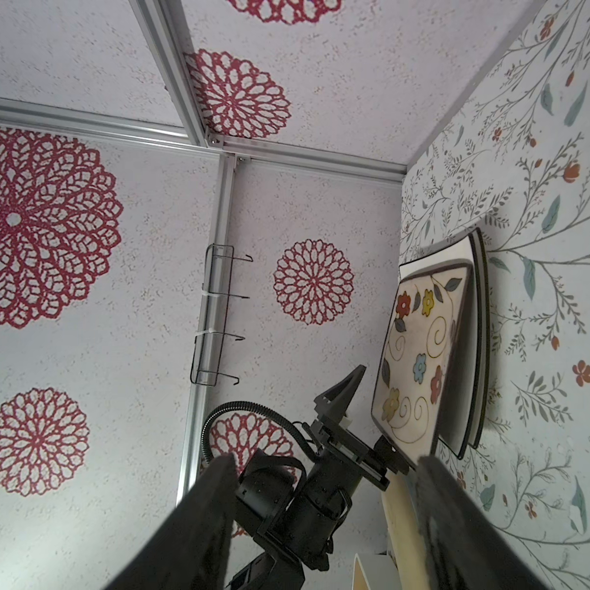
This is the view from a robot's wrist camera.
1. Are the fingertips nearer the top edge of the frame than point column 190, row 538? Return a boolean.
True
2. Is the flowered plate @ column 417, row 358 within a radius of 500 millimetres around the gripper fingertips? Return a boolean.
True
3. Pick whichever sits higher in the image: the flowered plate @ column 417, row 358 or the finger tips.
The flowered plate @ column 417, row 358
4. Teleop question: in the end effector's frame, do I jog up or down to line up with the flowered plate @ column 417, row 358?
Down
